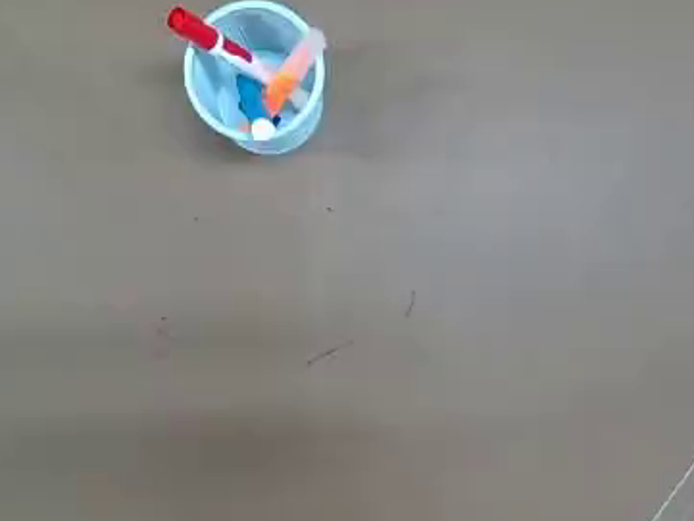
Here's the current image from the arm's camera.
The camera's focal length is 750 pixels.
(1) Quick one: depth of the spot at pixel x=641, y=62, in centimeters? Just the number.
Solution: 57.4
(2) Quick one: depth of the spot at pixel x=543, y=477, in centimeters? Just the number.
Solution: 58.0
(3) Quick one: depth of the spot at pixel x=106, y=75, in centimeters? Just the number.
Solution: 59.0
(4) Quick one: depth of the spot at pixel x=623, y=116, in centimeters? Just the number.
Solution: 57.5
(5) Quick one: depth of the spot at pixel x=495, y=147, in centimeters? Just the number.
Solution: 57.9
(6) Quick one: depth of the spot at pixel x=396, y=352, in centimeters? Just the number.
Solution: 58.4
